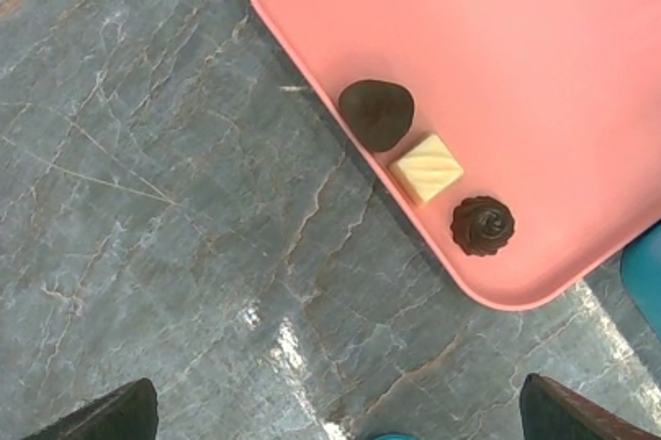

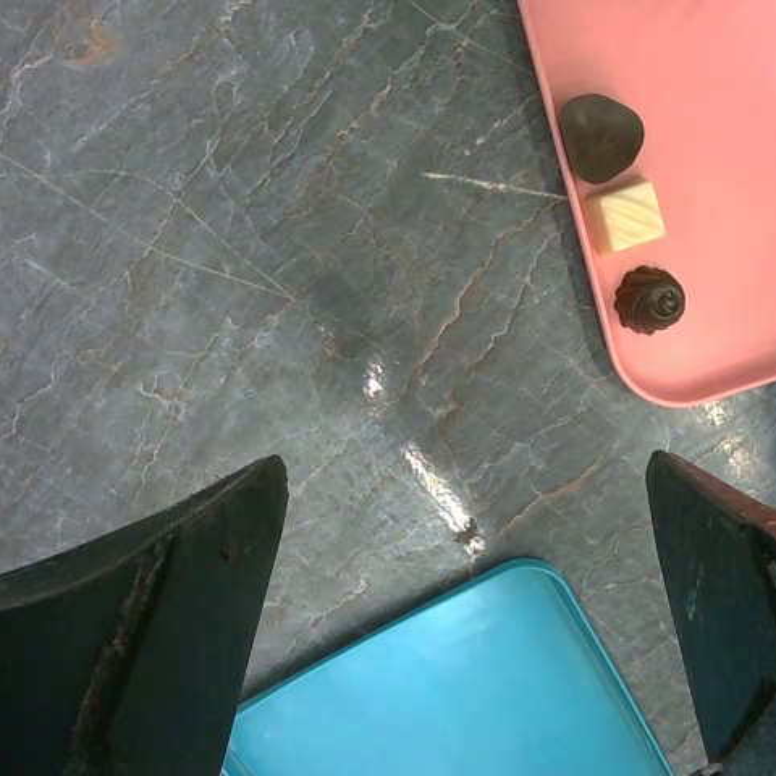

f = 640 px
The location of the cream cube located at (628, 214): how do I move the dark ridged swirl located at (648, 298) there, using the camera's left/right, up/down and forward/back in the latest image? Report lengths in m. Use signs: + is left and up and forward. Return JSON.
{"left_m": 0.010, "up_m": 0.033, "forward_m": -0.007}

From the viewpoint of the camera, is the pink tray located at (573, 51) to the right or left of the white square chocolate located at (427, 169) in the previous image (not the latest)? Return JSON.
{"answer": "right"}

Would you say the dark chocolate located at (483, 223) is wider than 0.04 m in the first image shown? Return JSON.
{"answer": false}

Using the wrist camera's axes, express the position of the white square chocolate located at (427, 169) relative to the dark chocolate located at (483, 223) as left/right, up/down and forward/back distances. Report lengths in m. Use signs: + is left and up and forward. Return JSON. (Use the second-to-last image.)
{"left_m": 0.026, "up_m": 0.024, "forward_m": -0.003}

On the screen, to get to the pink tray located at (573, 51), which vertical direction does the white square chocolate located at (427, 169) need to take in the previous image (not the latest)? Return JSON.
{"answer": "up"}

